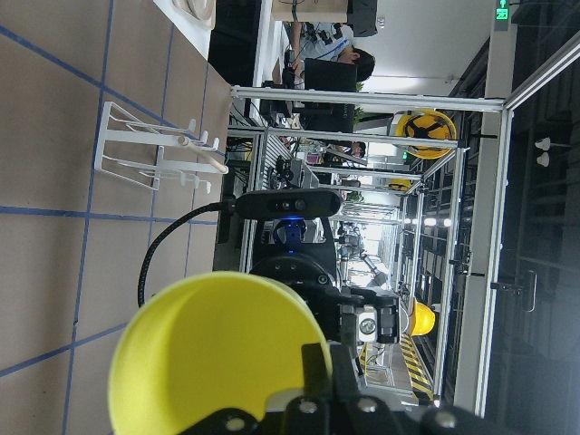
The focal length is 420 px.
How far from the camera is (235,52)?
214.8cm

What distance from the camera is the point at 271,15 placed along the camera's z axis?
225.7 centimetres

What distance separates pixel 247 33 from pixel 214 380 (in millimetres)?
2205

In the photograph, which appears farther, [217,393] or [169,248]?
[169,248]

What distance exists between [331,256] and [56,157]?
0.548m

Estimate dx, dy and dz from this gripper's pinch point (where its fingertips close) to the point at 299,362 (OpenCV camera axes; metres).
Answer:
(-0.009, 0.009, 0.035)

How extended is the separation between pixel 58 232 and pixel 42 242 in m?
0.038

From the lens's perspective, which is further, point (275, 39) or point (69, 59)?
point (275, 39)

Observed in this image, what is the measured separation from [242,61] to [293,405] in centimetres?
221.4

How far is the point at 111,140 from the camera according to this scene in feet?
2.675

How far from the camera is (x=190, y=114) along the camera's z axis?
1.158m

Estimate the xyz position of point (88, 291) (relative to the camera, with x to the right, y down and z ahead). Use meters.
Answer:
(-0.386, 0.136, 0.794)

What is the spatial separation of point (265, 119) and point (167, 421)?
2.085 m

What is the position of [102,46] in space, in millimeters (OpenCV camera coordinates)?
(-344, -313, 761)

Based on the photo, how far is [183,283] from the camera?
164 mm

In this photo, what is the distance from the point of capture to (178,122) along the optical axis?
1.094m

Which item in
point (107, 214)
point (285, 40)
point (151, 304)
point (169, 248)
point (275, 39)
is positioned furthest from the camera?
point (285, 40)

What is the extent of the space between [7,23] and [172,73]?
490 millimetres

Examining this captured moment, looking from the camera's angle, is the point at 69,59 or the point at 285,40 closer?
the point at 69,59

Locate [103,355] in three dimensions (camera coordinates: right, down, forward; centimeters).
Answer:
(-38.9, 28.2, 86.6)

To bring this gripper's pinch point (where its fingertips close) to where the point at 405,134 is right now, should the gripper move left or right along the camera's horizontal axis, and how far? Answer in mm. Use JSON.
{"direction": "right", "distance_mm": 555}

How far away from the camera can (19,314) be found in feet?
2.084

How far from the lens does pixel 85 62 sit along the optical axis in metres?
0.719

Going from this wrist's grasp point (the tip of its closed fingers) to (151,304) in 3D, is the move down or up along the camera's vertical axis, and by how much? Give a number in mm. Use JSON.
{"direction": "up", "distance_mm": 25}

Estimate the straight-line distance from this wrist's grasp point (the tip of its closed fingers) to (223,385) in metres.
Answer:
0.063

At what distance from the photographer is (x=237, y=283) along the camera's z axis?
18.8cm

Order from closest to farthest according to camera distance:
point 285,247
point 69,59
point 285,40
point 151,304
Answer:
1. point 151,304
2. point 285,247
3. point 69,59
4. point 285,40
